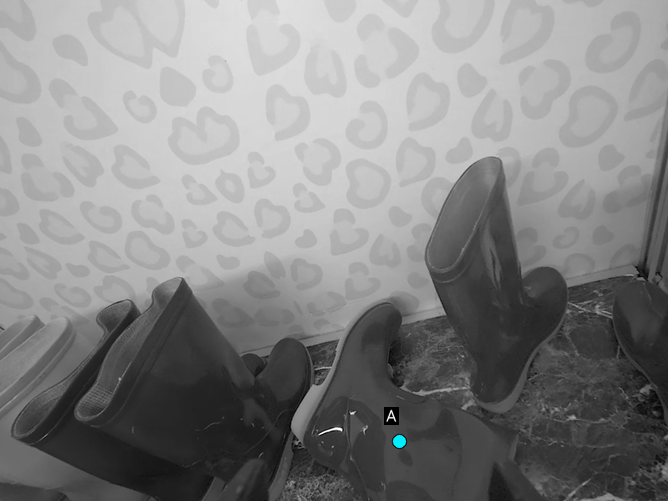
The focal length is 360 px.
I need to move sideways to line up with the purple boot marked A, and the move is 2.8 cm right.
